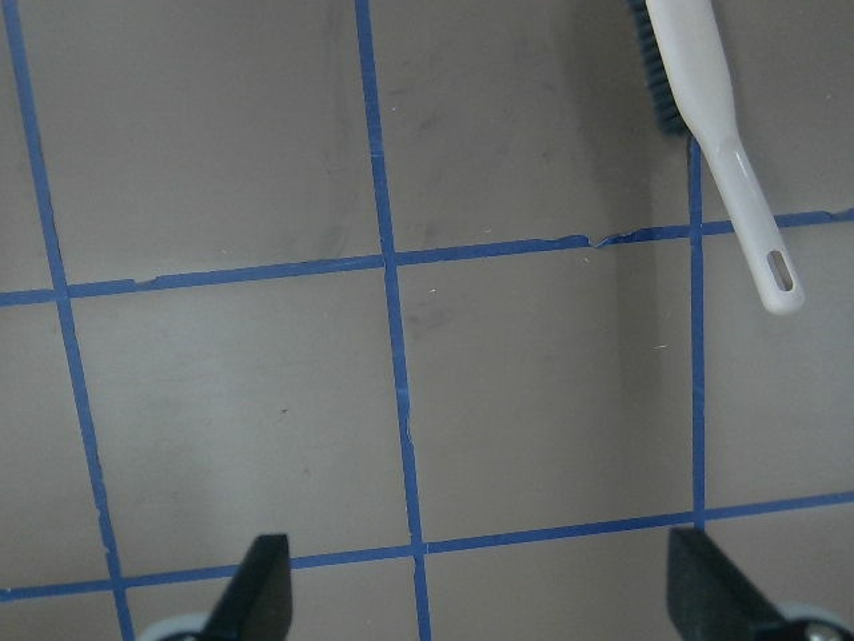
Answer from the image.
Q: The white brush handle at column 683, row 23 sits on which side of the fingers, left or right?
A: Right, I think.
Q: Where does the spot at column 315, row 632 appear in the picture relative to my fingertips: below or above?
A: The spot at column 315, row 632 appears below the fingertips in the picture.
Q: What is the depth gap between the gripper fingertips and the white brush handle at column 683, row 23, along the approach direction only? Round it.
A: 10 in ahead.
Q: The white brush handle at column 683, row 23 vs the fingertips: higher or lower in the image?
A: The white brush handle at column 683, row 23 is higher in the image.
